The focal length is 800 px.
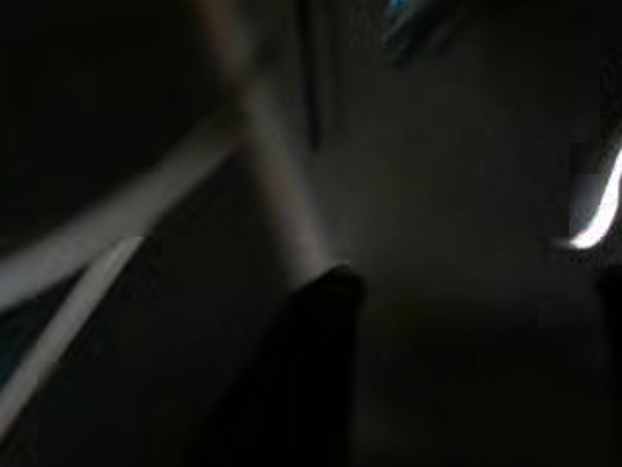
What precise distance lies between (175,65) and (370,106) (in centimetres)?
9.0

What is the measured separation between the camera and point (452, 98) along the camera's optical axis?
321 mm

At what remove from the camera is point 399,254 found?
1.168 feet

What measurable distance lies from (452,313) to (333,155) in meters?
0.09

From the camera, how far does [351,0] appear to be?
33.7 centimetres

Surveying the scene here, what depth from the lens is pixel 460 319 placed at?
0.34 metres

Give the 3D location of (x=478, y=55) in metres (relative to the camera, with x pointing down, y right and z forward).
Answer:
(-0.070, 0.066, 0.308)

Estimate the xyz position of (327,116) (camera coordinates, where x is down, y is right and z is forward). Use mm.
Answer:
(-53, 8, 363)

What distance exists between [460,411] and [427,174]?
0.342 feet

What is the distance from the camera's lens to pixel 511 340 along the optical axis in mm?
328

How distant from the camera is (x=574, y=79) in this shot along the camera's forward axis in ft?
0.95

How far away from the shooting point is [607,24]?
0.28 metres

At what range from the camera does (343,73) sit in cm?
35.1

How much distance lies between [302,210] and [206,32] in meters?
0.09

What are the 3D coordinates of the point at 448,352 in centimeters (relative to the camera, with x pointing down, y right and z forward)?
(5.2, 6.1, 34.7)

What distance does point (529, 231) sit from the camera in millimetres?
316
